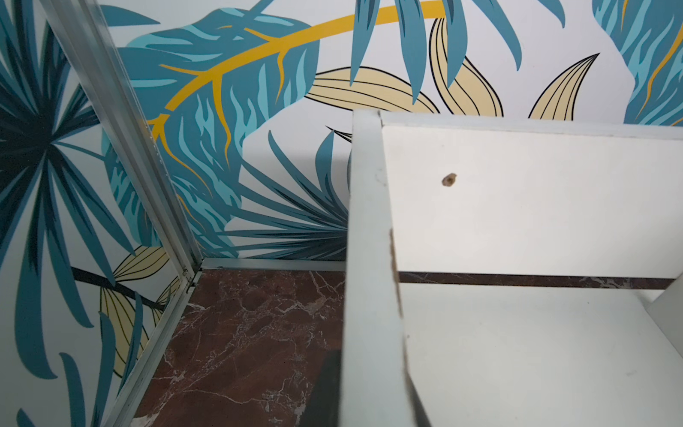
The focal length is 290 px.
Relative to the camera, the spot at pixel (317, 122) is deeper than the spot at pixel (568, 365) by 9.1 in.
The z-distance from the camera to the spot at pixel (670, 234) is 5.4 in.
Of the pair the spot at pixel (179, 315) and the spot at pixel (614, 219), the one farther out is the spot at pixel (179, 315).
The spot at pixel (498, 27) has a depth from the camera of 12.0 in.
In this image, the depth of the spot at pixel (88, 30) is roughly 12.0 in.
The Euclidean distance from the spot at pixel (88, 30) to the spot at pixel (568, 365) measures 19.1 in.
